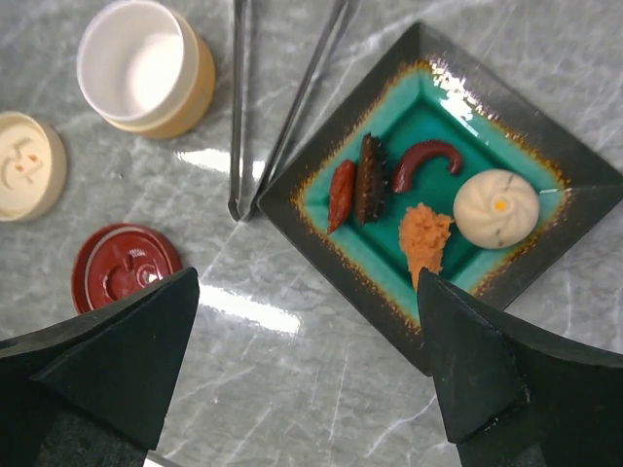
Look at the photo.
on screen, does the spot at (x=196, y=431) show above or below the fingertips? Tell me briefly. The spot at (x=196, y=431) appears below the fingertips in the image.
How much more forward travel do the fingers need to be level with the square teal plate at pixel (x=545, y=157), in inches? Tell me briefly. Around 5.8 inches forward.
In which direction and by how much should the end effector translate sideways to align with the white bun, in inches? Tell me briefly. Roughly 5.1 inches right for the white bun.
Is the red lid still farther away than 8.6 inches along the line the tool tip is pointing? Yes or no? no
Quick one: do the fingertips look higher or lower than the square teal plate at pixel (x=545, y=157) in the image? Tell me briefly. The fingertips are lower in the image.
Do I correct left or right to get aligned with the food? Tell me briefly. I'm going with right.
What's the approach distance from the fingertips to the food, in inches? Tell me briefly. Around 3.8 inches to go.
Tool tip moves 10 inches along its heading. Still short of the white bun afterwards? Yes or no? no
